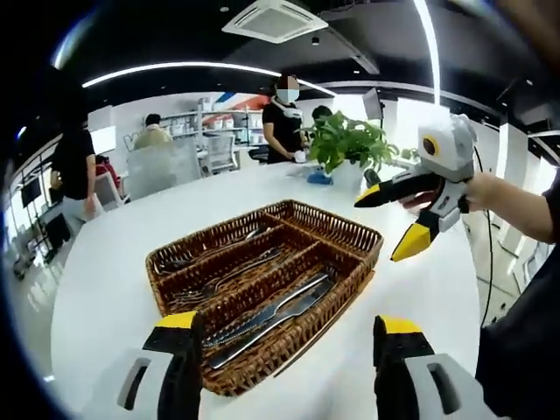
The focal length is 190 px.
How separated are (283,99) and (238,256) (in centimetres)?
133.8

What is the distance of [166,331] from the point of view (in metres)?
0.065

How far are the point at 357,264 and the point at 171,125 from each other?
482.3cm

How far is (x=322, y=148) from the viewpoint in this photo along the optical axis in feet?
2.140

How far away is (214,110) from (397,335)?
4.972 metres

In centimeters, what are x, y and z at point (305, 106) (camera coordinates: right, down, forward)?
(49.3, -365.2, 479.1)

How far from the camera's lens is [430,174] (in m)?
0.190

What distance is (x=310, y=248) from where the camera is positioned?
283mm

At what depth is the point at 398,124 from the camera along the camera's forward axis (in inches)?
133.87

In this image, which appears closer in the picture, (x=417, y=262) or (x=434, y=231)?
(x=434, y=231)

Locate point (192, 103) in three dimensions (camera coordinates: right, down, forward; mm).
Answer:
(-2384, -2981, 3314)

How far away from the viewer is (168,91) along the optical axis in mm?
2722

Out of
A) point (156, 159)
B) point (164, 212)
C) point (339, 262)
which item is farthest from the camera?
point (156, 159)

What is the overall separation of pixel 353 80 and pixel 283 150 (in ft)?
12.313

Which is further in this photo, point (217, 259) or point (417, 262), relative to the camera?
point (417, 262)

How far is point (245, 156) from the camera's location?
8.179ft

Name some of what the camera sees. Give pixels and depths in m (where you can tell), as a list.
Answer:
- round white table [104,271]
- brown wicker cutlery basket [353,235]: 0.356 m
- potted plant [346,144]: 0.597 m

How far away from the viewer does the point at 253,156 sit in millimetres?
1975
